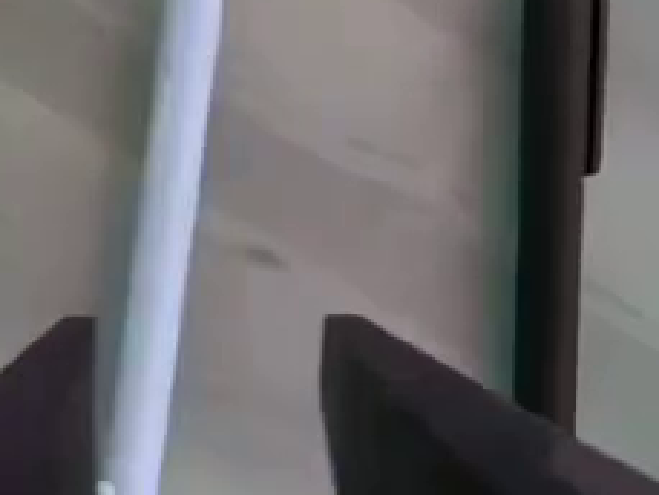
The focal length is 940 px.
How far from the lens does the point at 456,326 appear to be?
17.2cm

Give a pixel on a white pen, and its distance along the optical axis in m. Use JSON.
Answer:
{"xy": [171, 133], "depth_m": 0.148}

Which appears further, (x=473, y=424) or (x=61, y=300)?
(x=61, y=300)

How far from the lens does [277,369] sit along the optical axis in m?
0.167

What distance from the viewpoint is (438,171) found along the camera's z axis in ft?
0.541

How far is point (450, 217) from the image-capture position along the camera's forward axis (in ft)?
0.549

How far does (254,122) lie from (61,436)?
3.47 inches

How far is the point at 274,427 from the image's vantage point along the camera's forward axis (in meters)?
0.170

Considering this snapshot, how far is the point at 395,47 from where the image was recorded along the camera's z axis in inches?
6.22

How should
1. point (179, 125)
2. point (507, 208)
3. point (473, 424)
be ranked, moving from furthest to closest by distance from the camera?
point (507, 208) → point (179, 125) → point (473, 424)

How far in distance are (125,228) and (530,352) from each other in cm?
7.3

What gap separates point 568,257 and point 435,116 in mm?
32

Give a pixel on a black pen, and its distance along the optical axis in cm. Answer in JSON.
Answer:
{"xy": [556, 168], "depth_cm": 16.2}

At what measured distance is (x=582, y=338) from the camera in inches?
7.03

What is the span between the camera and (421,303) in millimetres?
170

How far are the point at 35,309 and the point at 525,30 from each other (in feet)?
0.306

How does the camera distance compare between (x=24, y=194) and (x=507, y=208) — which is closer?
(x=24, y=194)

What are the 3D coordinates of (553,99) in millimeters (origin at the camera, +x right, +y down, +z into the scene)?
(35, -24, 159)

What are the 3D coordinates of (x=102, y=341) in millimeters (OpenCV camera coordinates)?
(-39, 16, 158)
